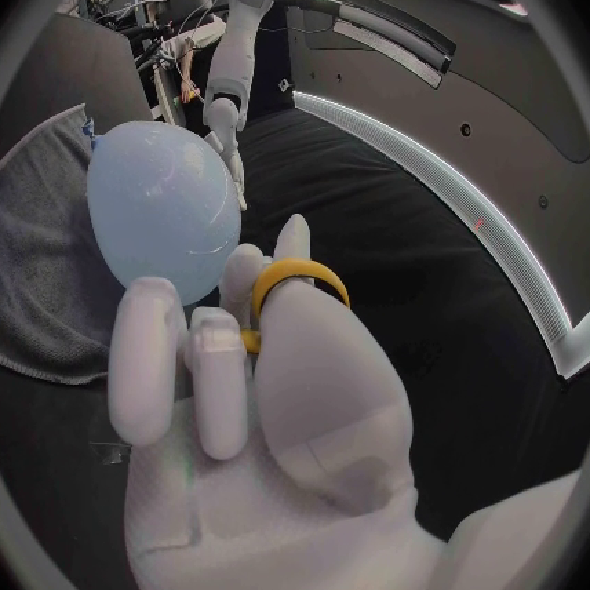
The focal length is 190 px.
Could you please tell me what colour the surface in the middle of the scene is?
Black
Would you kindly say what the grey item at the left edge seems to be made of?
Fabric, like a towel
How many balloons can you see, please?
One
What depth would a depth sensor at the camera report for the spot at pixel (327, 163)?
1456 millimetres.
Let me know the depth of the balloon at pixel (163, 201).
129 millimetres.
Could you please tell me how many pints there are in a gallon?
8 pints
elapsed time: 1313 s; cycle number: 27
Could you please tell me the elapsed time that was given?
1313 s
